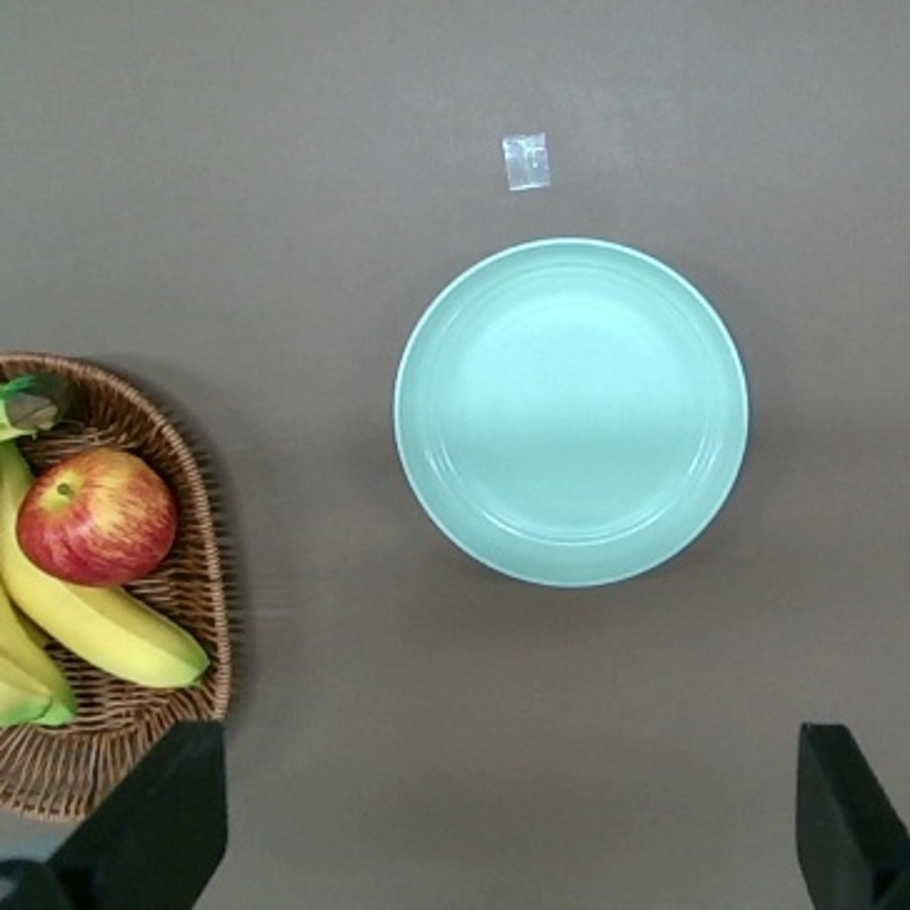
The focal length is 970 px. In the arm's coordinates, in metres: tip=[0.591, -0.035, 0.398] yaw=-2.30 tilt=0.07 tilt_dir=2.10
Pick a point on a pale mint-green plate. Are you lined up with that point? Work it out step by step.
Pale mint-green plate: at (571, 386)
Going straight down, the gripper lands at: (573, 378)
Error right in the picture ≈ -0.001 m
Error up in the picture ≈ -0.005 m
Picture right, in the arm's axes = (cos(yaw), sin(yaw)) = (cos(-2.30), sin(-2.30)) = (-0.666, -0.746)
Picture up, in the arm's axes = (-sin(yaw), cos(yaw)) = (0.746, -0.666)
Move = error right × picture right + error up × picture up = -0.001 × (-0.666, -0.746) + (-0.005) × (0.746, -0.666) = (-0.003, 0.004) m
New position = tip + move = (0.591, -0.035) + (-0.003, 0.004) = (0.588, -0.031) m
Length of the move = √((-0.003)² + 0.004²) = 0.005 m
Lined up (within 0.02 m)? 0.005 < 0.02, so yes
